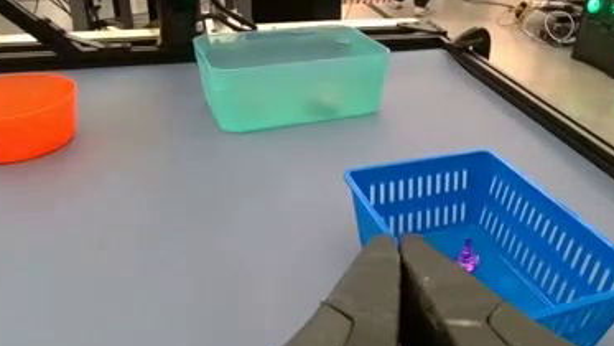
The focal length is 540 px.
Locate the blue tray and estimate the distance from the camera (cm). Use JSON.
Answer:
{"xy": [501, 238], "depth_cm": 34.4}

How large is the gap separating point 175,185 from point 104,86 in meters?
0.255

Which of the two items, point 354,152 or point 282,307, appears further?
point 354,152

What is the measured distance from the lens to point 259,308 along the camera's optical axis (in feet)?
0.994

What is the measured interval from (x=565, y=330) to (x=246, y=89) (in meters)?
0.346

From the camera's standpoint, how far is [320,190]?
1.346 feet

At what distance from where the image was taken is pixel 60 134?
1.579 feet

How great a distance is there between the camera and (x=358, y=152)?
1.516 feet

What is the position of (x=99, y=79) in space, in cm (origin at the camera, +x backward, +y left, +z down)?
(-63.9, 24.1, -10.8)

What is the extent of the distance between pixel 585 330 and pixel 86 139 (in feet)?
1.406

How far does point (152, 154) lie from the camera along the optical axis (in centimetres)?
46.9

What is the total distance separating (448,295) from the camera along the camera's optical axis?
7.7 centimetres

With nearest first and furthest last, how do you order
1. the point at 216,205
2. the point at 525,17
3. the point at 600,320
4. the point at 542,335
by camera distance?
1. the point at 542,335
2. the point at 600,320
3. the point at 216,205
4. the point at 525,17

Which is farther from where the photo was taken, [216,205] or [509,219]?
[216,205]

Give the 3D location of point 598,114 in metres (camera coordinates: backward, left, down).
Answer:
(-2.248, -1.279, -0.256)

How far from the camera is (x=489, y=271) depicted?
1.060 ft

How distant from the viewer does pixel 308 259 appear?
339mm

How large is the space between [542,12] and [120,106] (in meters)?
3.300
